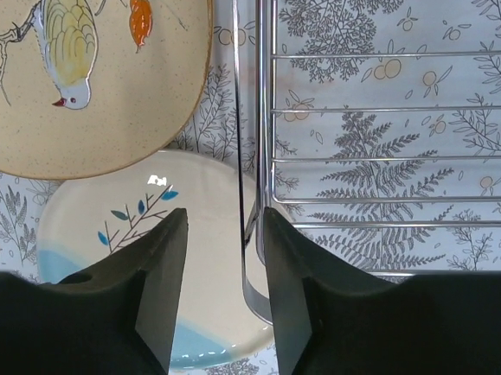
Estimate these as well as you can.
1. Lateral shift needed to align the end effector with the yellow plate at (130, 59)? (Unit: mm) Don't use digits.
Left by fifty-seven millimetres
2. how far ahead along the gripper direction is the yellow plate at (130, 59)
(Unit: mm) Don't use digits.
Ninety-nine millimetres
